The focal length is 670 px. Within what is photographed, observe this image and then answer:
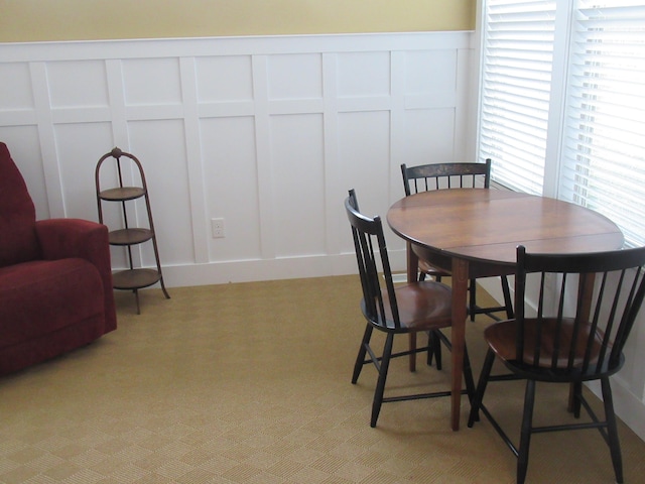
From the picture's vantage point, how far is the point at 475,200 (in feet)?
9.62

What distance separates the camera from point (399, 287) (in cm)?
281

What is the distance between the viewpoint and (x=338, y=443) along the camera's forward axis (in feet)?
8.14

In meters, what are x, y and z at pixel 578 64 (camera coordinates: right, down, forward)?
(1.07, -0.74, 2.77)

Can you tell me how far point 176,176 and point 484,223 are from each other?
203 cm

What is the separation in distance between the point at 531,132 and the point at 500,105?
0.43 m

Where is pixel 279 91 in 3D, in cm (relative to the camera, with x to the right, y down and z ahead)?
(-25, -87, 386)

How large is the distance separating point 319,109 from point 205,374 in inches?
67.8

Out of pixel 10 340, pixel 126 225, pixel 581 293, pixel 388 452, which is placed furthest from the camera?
pixel 126 225

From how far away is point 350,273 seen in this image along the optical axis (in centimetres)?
418

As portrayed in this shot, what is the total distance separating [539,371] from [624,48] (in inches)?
49.2

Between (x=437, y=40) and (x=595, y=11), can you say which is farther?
(x=437, y=40)

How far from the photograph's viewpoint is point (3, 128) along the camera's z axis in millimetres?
3707

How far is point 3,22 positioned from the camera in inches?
141

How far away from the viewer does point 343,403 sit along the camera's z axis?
9.00ft

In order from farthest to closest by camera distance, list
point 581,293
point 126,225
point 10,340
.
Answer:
point 126,225 → point 10,340 → point 581,293

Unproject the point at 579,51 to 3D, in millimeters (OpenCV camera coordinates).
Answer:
(1065, -786, 2752)

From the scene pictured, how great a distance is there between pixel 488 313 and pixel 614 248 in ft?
3.69

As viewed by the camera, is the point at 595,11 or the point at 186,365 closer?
the point at 595,11

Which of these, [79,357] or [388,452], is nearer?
[388,452]

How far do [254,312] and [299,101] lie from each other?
125cm

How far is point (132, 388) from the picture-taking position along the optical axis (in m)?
2.91

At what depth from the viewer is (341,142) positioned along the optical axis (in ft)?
13.1
